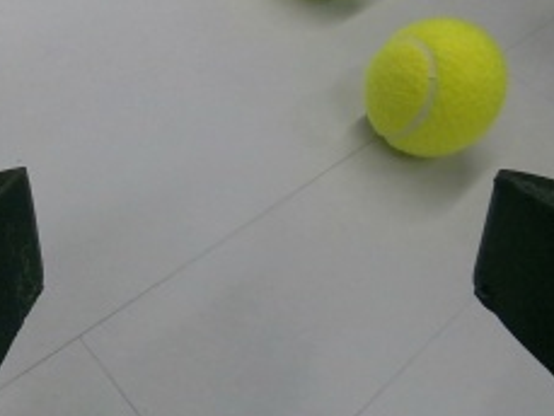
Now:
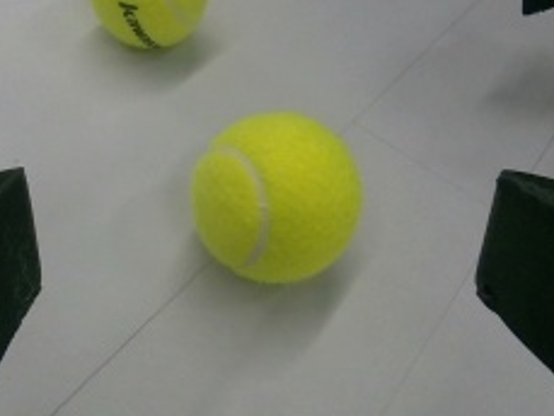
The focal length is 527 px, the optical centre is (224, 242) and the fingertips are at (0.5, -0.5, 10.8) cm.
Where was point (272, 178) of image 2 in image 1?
[441, 54]
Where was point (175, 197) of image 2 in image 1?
[341, 96]
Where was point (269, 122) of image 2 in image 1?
[440, 20]
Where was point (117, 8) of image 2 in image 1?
out of view
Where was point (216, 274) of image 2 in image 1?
[373, 152]
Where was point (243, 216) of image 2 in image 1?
[414, 84]
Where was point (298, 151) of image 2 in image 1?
[464, 38]
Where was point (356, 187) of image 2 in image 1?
[504, 76]
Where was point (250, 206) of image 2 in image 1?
[421, 76]
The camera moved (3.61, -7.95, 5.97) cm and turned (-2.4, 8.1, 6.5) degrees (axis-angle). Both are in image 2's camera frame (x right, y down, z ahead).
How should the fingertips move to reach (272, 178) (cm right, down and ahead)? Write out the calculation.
Match in image 1: (441, 54)
Lens distortion: small
With the camera's turn undone = (441, 54) rotated by (2.4, -8.1, -6.5) degrees = (338, 19)
Parallax in y = 19 − 178 = -159 px
Pixels from centre = 19 − 242 = -223 px
Depth = (focal length × move down − pixels from centre × move ahead) ÷ parallax = (527 × (-7.95) − (-223) × 5.97) ÷ (-159) = (-4189.65 − (-1331.31)) ÷ (-159) = -2858.34 ÷ (-159) = 18.0 cm
Right of the camera = (x − centre x) × depth ÷ focal length = (272 − 224) × 18.0 ÷ 527 = 1.6 cm
Down from the camera = (y − centre y) × depth ÷ focal length = (178 − 242) × 18.0 ÷ 527 = -2.2 cm
Offset = (right, down, depth) − fingertips = (1.6, -2.2, 18.0) − (0.5, -0.5, 10.8) = (1.1, -1.7, 7.2) cm
Between the fingers? no
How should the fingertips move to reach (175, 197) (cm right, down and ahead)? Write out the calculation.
Match in image 1: (341, 96)
Lens distortion: small
With the camera's turn undone = (341, 96) rotated by (2.4, -8.1, -6.5) degrees = (248, 67)
Parallax in y = 67 − 197 = -130 px
Pixels from centre = 67 − 242 = -175 px
Depth = (focal length × move down − pixels from centre × move ahead) ÷ parallax = (527 × (-7.95) − (-175) × 5.97) ÷ (-130) = (-4189.65 − (-1044.75)) ÷ (-130) = -3144.9 ÷ (-130) = 24.2 cm
Right of the camera = (x − centre x) × depth ÷ focal length = (175 − 224) × 24.2 ÷ 527 = -2.3 cm
Down from the camera = (y − centre y) × depth ÷ focal length = (197 − 242) × 24.2 ÷ 527 = -2.1 cm
Offset = (right, down, depth) − fingertips = (-2.3, -2.1, 24.2) − (0.5, -0.5, 10.8) = (-2.8, -1.6, 13.4) cm
Between the fingers? no
